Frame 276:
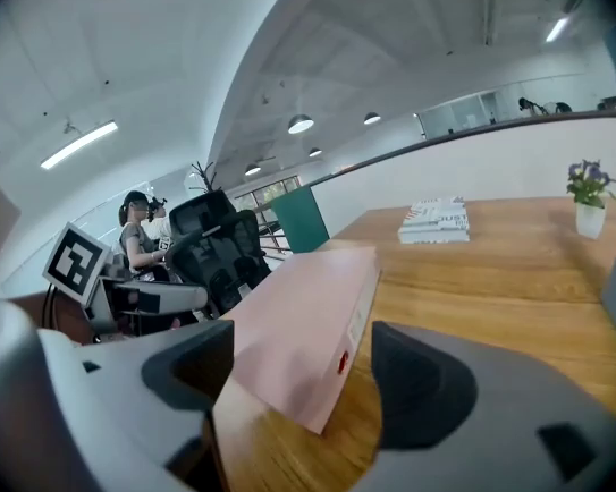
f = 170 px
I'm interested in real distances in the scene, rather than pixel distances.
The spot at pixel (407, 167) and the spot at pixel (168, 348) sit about seventy-seven centimetres from each other.
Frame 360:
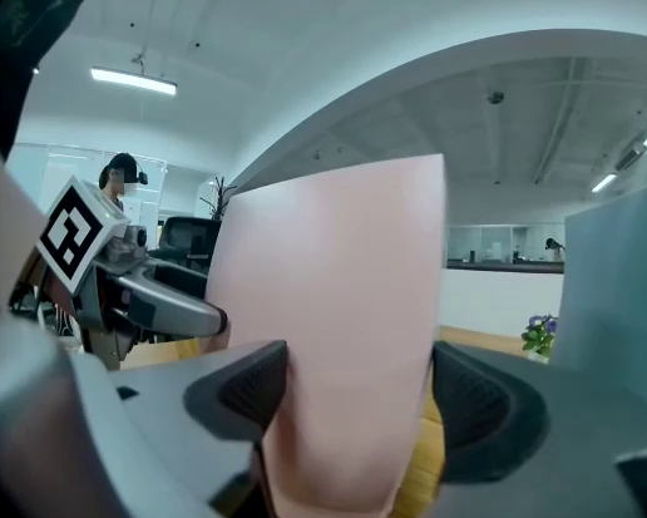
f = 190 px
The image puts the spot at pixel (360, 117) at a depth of two hundred eighty-one centimetres.
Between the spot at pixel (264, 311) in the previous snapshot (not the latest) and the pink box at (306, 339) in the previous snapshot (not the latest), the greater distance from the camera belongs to the spot at pixel (264, 311) in the previous snapshot (not the latest).
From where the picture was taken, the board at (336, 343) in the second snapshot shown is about nine centimetres away.
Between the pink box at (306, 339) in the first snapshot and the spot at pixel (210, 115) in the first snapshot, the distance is two hundred fifty-nine centimetres.
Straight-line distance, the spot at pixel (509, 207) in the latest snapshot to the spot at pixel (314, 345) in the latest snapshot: six hundred thirty-four centimetres.
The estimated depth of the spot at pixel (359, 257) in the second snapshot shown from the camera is nine centimetres.
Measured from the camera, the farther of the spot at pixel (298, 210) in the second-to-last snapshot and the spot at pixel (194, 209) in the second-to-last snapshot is the spot at pixel (298, 210) in the second-to-last snapshot.
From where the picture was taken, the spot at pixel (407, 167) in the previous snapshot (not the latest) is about fifty-seven centimetres away.
